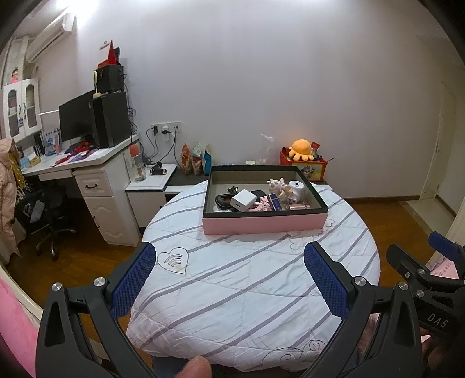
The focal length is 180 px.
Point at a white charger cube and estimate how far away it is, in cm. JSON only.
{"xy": [243, 201], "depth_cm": 39.7}
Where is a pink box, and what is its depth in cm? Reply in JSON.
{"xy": [250, 177], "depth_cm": 56.6}
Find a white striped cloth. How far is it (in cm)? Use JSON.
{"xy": [239, 301], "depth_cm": 24.5}
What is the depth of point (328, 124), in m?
1.231
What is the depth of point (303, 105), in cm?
117.0
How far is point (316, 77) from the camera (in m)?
1.045
